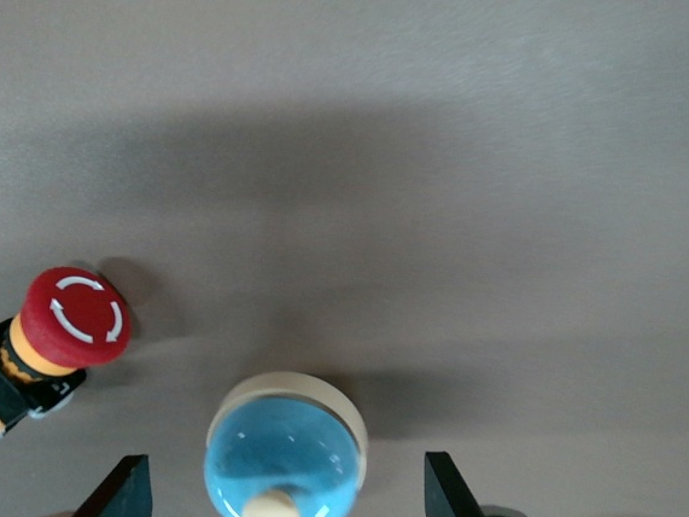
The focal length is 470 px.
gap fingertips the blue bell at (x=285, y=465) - 5 millimeters
